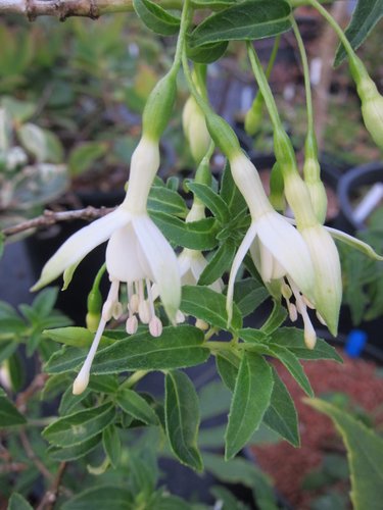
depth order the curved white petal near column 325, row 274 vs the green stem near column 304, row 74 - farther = green stem
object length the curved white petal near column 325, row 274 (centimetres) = 2
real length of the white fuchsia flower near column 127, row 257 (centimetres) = 5
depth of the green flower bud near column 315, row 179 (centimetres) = 18
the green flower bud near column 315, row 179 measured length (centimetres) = 2
